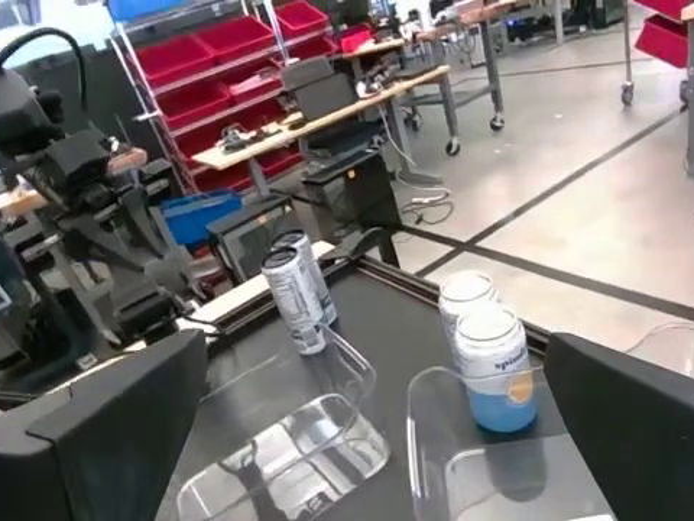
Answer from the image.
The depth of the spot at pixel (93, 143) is 0.44 metres.
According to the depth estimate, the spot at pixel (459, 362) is 0.46 metres from the camera.
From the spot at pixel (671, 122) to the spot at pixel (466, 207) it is 1.54 metres.
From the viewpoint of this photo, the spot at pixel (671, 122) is 3.11 metres away.
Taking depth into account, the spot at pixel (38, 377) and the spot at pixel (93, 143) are 2.45 metres apart.
